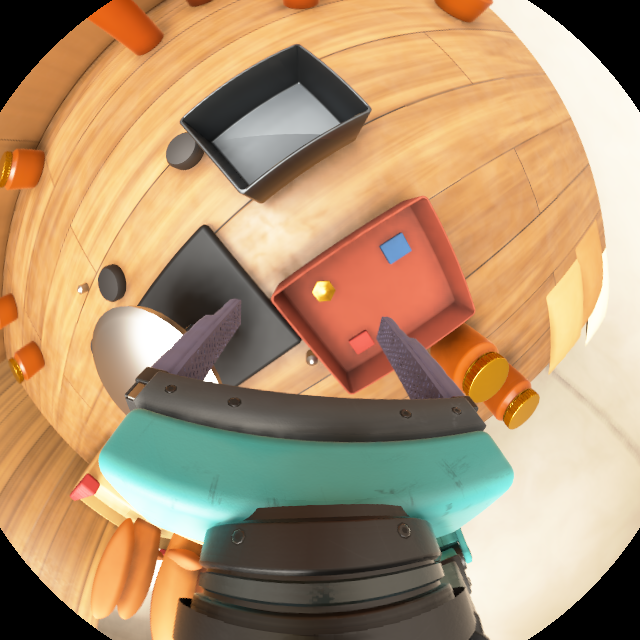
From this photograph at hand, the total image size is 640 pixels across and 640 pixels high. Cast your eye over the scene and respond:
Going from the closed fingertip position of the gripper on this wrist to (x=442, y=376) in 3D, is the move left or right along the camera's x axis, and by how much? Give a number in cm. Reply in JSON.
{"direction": "right", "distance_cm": 8.0}

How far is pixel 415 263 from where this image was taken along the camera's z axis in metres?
0.304

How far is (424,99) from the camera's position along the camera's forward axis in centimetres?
20.7

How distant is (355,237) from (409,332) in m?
0.183

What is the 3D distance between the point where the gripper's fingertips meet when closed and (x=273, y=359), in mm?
154

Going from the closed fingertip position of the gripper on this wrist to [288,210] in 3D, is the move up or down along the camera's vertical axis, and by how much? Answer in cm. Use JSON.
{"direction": "up", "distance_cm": 14.3}

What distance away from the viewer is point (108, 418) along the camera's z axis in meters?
0.419

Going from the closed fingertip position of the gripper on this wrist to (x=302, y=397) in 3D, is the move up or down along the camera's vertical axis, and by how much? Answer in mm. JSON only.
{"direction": "down", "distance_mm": 27}

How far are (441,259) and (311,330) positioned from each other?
21.5cm

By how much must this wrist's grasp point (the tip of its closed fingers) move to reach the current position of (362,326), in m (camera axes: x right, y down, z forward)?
(0.071, 0.010, 0.128)

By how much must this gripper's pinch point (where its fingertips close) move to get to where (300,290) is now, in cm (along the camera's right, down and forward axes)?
(-1.9, -4.0, 10.4)

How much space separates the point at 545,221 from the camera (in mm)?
275

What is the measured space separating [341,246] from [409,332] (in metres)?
0.185

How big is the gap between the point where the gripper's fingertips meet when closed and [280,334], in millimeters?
123

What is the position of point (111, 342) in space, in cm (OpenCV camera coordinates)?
(-21.6, 2.3, 16.8)

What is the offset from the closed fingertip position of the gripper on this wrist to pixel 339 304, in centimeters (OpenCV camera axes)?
(3.5, -2.2, 11.4)

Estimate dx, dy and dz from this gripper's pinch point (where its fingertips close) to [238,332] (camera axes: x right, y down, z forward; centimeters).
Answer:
(-10.9, 1.8, 10.8)

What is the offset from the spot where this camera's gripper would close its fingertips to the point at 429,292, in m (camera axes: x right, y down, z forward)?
(0.174, -0.042, 0.113)

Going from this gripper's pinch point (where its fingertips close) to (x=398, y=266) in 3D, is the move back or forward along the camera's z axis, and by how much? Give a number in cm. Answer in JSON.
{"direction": "forward", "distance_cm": 9.7}

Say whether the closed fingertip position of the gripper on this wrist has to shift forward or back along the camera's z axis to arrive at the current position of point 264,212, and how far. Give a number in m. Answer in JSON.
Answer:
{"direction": "forward", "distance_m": 0.066}
